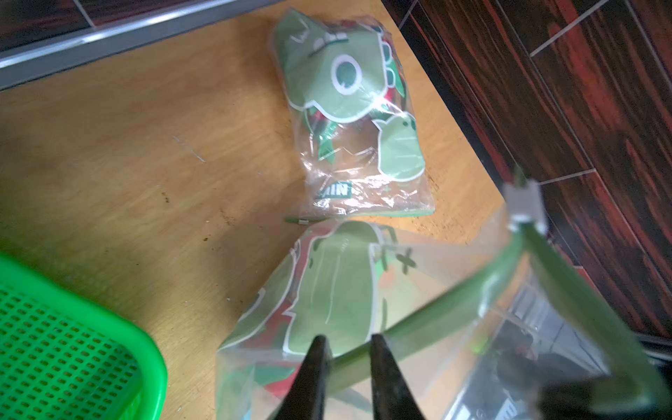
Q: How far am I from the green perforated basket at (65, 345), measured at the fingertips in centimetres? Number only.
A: 33.3
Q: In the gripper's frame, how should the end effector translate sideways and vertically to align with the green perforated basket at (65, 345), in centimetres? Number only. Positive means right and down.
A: (-28.8, 13.6)
